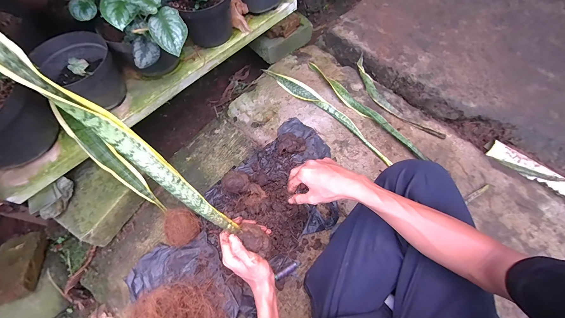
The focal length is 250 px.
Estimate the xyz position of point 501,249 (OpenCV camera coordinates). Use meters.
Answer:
(0.311, 0.129, 0.351)

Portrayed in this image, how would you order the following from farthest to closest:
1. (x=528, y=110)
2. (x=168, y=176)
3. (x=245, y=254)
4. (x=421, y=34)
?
(x=421, y=34) → (x=528, y=110) → (x=245, y=254) → (x=168, y=176)

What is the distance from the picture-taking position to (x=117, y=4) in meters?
0.475

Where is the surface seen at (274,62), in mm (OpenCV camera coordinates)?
(-28, -352, 899)

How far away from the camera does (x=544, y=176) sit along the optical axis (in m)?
0.728

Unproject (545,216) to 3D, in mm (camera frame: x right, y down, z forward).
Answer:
(706, 154, 664)

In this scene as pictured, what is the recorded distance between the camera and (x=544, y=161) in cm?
76.3

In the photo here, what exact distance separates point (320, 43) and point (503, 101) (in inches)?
27.50

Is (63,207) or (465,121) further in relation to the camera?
(465,121)

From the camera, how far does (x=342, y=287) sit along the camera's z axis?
1.566ft

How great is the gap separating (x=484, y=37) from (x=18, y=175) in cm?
154.3

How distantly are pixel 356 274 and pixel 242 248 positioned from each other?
236mm

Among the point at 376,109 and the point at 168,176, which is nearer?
the point at 168,176

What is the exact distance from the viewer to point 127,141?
0.284 m

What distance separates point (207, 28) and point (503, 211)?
0.934 m

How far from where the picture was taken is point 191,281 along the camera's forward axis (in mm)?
589

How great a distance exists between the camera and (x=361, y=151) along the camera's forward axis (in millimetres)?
748

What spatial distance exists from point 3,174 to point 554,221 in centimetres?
136.7

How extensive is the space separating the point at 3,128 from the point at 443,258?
0.857 metres

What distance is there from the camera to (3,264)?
593 mm

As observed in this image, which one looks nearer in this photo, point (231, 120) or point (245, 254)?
point (245, 254)

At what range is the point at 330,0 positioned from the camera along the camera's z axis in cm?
125.4

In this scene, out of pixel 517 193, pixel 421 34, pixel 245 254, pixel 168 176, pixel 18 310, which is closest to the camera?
pixel 168 176
